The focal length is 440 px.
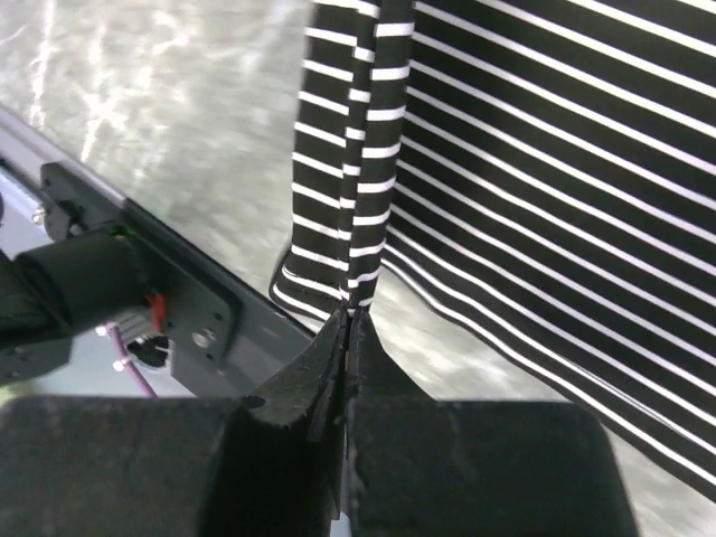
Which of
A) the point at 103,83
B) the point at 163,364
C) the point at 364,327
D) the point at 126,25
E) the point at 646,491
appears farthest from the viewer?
the point at 163,364

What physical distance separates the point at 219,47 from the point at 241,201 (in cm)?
8.1

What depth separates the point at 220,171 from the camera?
0.253 m

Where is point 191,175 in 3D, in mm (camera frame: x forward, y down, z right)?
(266, -55, -106)

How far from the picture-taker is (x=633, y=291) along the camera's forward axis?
0.166 metres

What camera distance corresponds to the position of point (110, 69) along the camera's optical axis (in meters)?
0.268

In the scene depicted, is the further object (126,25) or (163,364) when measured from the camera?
(163,364)

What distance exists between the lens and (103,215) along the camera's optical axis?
1.020 ft

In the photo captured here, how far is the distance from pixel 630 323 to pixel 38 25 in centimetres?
38.5

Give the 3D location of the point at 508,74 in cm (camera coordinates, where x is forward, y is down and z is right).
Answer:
(15.9, -7.0, 5.2)

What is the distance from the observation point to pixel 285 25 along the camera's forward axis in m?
0.199

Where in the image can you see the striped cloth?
(359,292)

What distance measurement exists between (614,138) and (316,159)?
4.89 inches

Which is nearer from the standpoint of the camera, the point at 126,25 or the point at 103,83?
the point at 126,25

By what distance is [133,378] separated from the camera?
40.5cm

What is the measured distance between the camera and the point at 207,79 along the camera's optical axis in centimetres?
23.3

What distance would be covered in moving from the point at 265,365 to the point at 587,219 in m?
0.217

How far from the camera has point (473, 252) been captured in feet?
0.627
